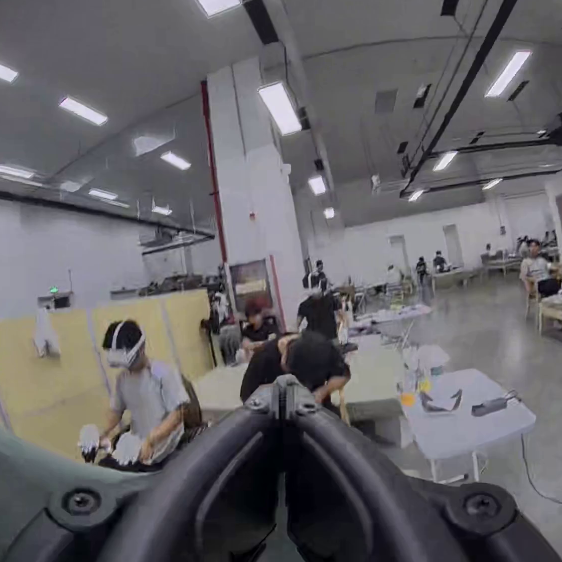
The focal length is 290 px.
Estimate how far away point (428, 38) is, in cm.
378.7
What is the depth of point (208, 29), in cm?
336.6
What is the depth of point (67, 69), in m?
3.104
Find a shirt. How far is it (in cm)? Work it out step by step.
Pixel: (318, 310)
Endpoints: (298, 313), (335, 316)
Size in the image = sqrt((335 - 298)^2 + (316 - 313)^2) = 37 px
True size ≈ 42.0 cm
Distance = focal length * true size / size in the image = 290 * 42.0 / 37 = 329.2 cm
